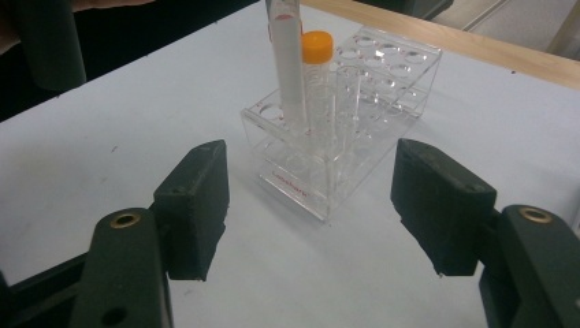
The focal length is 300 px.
What's the camera depth reading for the spot at <111, 73>? Use millimetres. No need to be exact.
=> 405 millimeters, roughly.
Determine the distance from the spot at <173, 192> to the spot at <126, 310>. Use millimetres. No need to be exact.
=> Roughly 29 millimeters.
please estimate depth for the spot at <201, 167>
Use millimetres. No need to be exact.
=> It's roughly 83 millimeters from the lens.
I'd like the distance from the camera to the spot at <126, 310>. Use millimetres. No need to be exact.
=> Looks like 47 millimeters.
Which has the lower depth value, the spot at <48, 306> or the spot at <245, 290>?
=> The spot at <48, 306> is the nearer one.
Tell me the distance between the camera and the spot at <173, 192>. Use millimetres. No need to be exact.
=> Roughly 71 millimeters.
I'd like the distance from the camera to the spot at <140, 141>. Use millimetres. No need to be exact.
=> The camera is 311 millimeters from the spot at <140, 141>.
